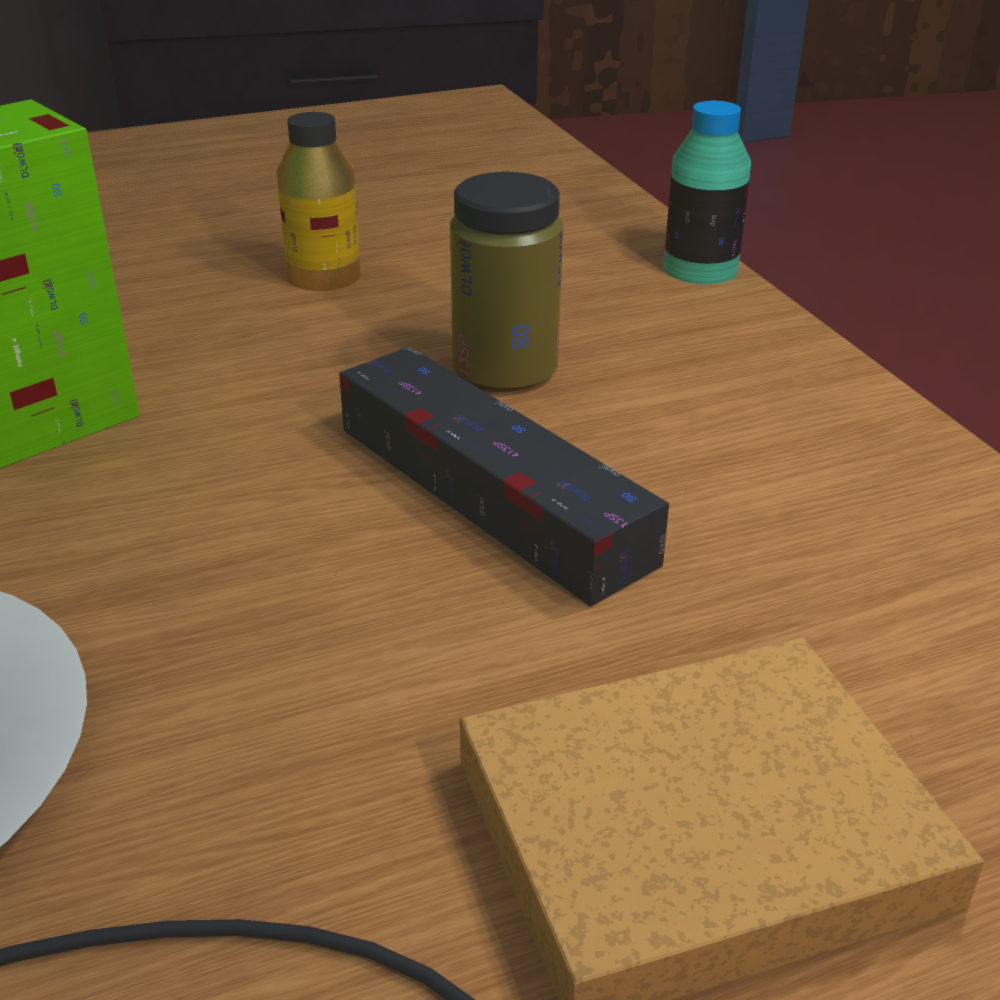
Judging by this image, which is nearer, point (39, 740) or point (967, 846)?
point (967, 846)

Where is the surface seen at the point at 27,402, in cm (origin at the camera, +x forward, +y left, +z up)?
(64.7, 24.5, 5.1)

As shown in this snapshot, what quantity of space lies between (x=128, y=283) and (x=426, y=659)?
0.432 metres

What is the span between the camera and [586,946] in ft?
1.272

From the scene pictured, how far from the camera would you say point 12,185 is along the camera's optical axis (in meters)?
0.592

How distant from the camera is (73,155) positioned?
0.606 metres

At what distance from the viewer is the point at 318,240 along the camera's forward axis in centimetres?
81.0

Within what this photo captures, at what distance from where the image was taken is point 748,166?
80.9 centimetres

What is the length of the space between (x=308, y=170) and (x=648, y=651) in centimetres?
41.4

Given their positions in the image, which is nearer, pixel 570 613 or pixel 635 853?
pixel 635 853

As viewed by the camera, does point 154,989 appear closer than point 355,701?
Yes

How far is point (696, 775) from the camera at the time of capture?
0.446 m

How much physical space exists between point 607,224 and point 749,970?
0.632 m

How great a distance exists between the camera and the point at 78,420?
672 millimetres

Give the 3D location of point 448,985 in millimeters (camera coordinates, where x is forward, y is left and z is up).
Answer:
(399, 16, -155)

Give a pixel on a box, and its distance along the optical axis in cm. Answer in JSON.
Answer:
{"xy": [506, 474], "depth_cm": 58.3}

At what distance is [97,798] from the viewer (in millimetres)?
469

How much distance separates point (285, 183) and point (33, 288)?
0.221 meters
